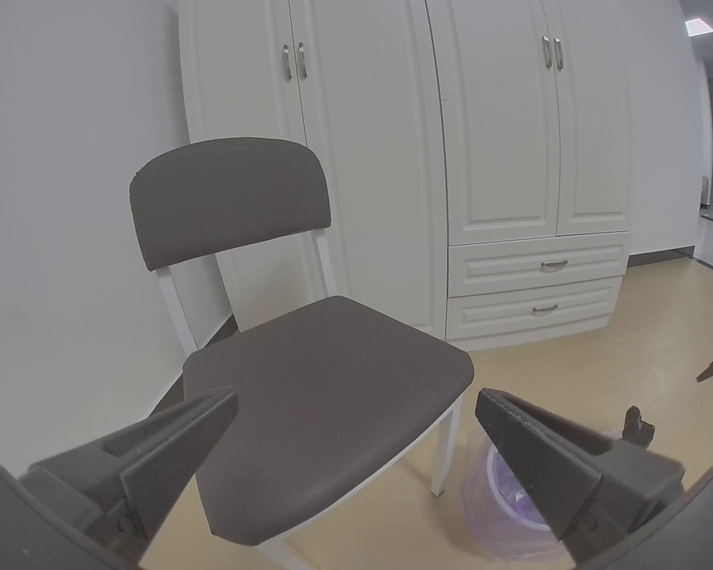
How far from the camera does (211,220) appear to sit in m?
0.426

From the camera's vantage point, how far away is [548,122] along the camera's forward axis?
0.615 meters

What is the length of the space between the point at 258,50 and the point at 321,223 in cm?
59.2

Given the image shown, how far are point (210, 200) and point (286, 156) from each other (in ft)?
0.581

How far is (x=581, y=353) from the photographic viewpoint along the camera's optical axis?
0.840 m

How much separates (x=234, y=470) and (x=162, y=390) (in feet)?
2.652

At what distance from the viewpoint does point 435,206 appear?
760 millimetres

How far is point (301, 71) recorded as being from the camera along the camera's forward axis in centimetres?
60.5

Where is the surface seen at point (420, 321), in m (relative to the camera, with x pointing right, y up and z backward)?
(0.229, -0.132, -0.938)

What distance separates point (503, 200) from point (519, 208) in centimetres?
6.5

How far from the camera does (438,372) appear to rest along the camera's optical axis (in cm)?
35.1

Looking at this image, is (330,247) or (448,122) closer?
(448,122)

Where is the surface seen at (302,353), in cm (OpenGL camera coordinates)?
(-8.8, -11.4, -42.6)

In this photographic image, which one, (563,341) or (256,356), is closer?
(256,356)

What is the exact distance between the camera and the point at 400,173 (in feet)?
2.378

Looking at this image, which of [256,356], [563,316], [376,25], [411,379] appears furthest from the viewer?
[563,316]

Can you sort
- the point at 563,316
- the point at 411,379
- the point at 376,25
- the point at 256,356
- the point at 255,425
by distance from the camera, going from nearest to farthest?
the point at 255,425, the point at 411,379, the point at 256,356, the point at 376,25, the point at 563,316

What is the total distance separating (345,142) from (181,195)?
48.6 cm

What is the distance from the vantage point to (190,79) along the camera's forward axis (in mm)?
609

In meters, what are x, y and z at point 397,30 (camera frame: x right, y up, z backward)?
(0.118, 0.710, -0.540)

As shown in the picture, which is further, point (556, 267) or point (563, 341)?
point (563, 341)

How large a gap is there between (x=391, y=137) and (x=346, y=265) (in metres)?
0.421

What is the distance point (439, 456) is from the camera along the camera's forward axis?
0.466 m
